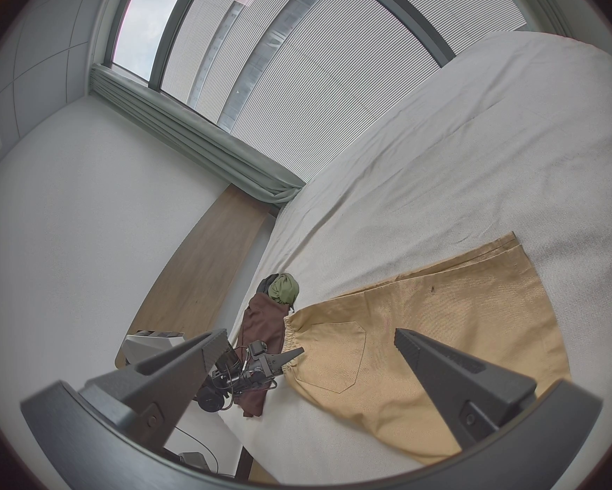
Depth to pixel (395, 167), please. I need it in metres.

0.479 metres

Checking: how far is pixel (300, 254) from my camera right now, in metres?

0.709 metres

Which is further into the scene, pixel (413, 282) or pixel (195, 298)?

Pixel (195, 298)

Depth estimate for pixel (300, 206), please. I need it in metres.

1.107 metres

